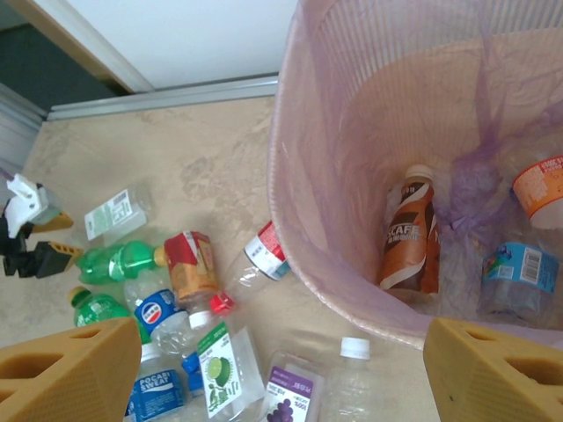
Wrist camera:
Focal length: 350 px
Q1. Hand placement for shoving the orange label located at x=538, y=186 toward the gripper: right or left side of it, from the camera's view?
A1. right

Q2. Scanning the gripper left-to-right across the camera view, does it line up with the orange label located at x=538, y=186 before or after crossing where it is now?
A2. after

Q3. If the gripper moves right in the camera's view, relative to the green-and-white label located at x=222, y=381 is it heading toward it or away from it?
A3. away from it

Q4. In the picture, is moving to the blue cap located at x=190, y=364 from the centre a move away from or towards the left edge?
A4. towards

